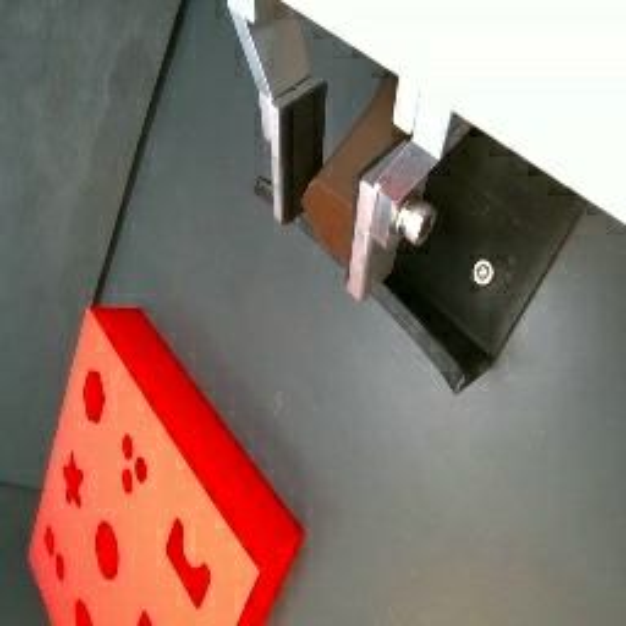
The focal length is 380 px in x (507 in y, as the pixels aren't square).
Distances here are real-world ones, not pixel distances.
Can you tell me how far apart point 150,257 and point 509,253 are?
303mm

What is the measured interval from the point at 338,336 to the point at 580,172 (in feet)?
0.625

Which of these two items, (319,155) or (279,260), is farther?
(279,260)

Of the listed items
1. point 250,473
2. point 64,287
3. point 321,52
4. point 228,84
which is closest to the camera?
point 321,52

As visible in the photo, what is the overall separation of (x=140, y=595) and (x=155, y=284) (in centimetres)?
19.4

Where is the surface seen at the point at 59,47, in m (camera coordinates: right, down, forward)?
(-0.210, -0.172, 0.325)

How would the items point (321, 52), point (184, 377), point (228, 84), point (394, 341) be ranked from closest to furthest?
point (394, 341)
point (321, 52)
point (228, 84)
point (184, 377)

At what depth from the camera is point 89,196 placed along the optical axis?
0.369 meters

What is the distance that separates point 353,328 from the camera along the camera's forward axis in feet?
0.802

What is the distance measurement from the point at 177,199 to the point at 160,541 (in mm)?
211

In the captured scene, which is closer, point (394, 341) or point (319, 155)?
point (319, 155)

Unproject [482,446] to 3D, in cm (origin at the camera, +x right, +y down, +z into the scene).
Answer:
(9.4, 5.2, 20.2)

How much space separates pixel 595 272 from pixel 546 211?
0.099 feet

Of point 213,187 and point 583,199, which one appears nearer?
point 583,199

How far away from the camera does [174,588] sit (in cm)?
26.4

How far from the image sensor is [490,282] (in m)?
0.193

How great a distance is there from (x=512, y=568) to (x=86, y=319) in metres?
0.340

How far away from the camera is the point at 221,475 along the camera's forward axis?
265 millimetres

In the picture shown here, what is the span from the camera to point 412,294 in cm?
19.4

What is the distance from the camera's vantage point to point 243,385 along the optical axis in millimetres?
296

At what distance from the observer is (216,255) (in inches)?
12.31

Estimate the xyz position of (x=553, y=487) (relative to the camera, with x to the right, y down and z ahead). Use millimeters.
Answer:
(120, 63, 184)

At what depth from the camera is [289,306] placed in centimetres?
27.2
